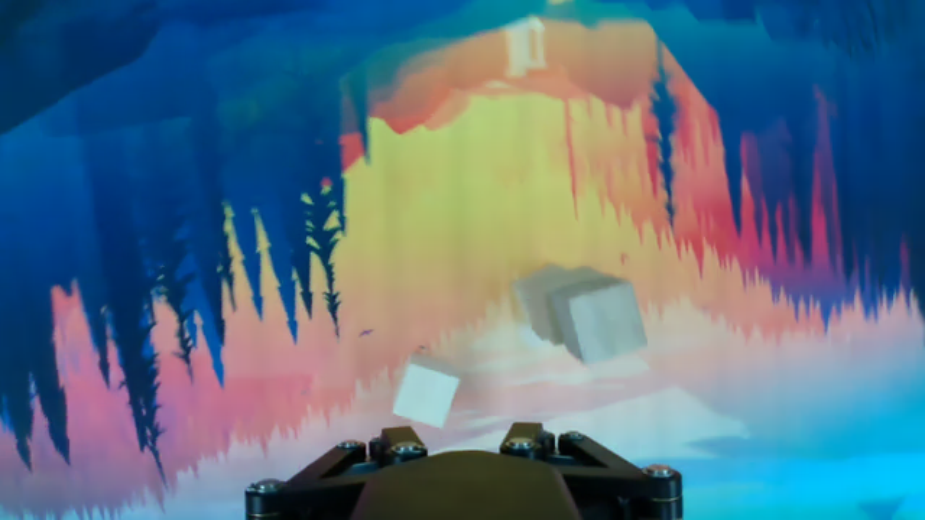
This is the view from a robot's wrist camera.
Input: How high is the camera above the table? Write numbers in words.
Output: three hundred eighty-seven millimetres
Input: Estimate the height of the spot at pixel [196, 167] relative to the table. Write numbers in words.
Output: zero millimetres
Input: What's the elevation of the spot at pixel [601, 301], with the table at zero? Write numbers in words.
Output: one hundred nineteen millimetres
